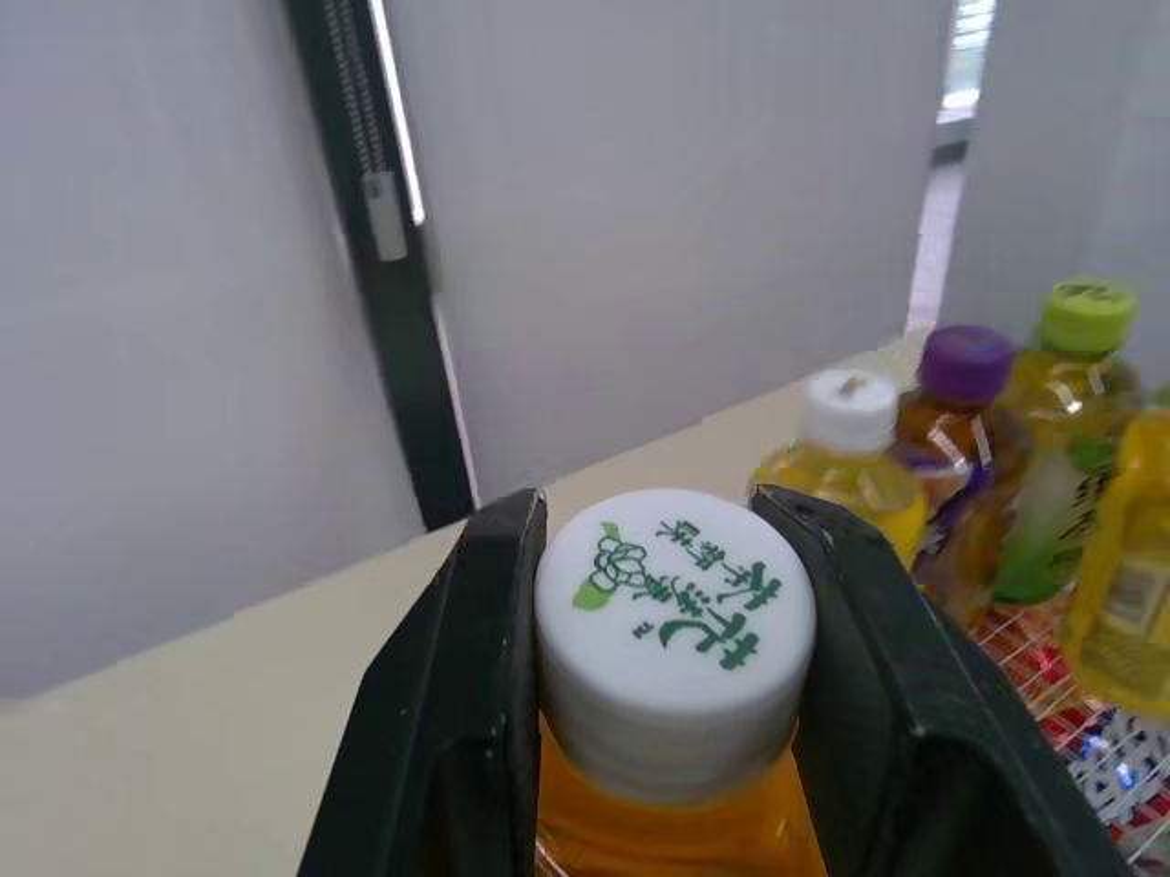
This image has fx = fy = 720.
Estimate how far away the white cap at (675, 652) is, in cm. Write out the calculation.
Actual size ≈ 3.4 cm
Edge pixels: (675, 490), (675, 803)
Size in pixels = 803 - 490 = 313 px
Distance from the camera = focal length · actual size / size in pixels = 720 · 3.4 / 313 = 7.8 cm
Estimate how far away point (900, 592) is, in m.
0.071
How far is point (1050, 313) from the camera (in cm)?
29.3
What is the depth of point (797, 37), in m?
0.758
